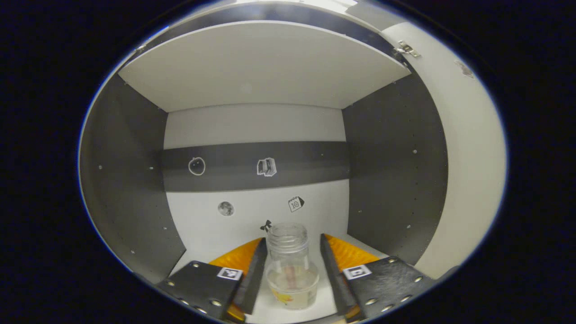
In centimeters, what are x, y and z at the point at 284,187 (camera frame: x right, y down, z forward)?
(-0.9, 6.1, 32.6)

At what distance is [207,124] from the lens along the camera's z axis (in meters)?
0.29

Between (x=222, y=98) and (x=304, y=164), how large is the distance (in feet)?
0.87

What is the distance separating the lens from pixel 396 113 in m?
0.21

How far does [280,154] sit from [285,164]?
31 mm

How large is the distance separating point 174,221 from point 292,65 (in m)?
0.47

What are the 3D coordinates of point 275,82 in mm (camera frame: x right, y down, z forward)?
(-25, -181, 237)

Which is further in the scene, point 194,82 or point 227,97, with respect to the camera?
point 227,97

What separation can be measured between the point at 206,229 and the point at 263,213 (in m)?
0.16

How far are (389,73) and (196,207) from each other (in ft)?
1.73

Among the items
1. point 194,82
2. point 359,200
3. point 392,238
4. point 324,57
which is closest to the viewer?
point 324,57

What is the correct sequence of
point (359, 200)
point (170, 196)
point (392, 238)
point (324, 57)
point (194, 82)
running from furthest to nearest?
point (359, 200)
point (170, 196)
point (392, 238)
point (194, 82)
point (324, 57)

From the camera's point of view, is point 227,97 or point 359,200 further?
point 359,200

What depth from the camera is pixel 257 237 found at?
30.6 centimetres

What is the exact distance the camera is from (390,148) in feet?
0.79

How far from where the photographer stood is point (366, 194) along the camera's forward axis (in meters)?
0.31

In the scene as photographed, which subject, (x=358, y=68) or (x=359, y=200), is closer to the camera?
(x=358, y=68)

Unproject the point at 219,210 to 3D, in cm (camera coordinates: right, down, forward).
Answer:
(-15.8, 12.1, 28.9)

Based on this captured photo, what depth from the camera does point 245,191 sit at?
1.000 ft

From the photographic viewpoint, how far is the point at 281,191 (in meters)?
0.32

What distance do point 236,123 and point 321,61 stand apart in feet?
0.77

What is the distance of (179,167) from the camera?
26.8 centimetres

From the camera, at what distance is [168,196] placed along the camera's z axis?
0.26m
